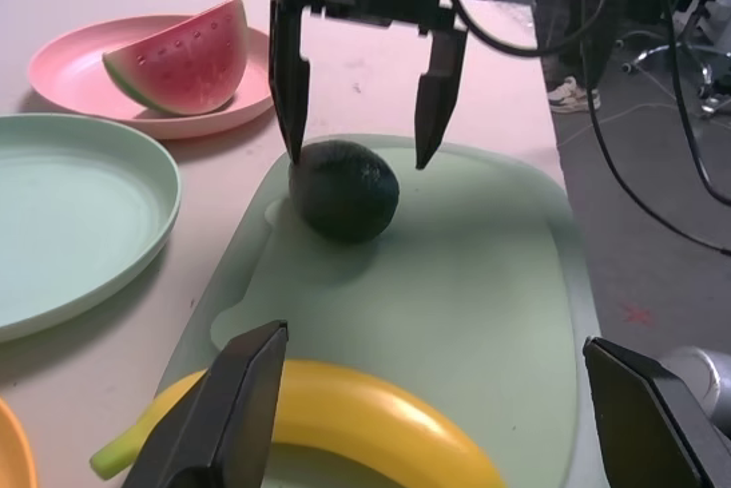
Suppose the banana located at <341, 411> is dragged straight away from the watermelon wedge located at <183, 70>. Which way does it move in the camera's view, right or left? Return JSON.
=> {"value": "right"}
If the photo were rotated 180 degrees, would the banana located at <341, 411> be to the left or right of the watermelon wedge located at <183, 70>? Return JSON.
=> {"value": "left"}
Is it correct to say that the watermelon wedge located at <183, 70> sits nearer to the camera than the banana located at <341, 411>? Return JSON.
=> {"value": "no"}
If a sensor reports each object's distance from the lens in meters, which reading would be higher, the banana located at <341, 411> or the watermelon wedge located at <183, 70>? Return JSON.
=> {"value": "the watermelon wedge"}
